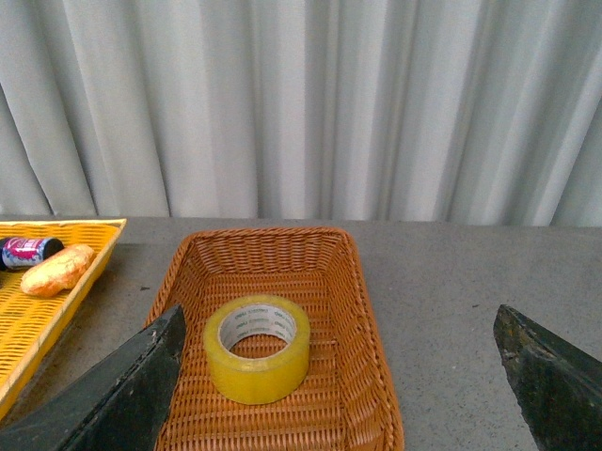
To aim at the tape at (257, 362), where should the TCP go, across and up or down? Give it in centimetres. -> left: 5, then down: 21
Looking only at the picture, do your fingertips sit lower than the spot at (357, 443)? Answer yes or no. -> No
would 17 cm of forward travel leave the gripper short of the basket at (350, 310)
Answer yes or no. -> Yes
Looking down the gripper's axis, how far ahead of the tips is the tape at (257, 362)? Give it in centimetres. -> 16
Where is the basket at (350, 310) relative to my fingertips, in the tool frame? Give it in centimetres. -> right: 5, then down: 23, then forward: 25
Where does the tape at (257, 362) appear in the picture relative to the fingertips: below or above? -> Below
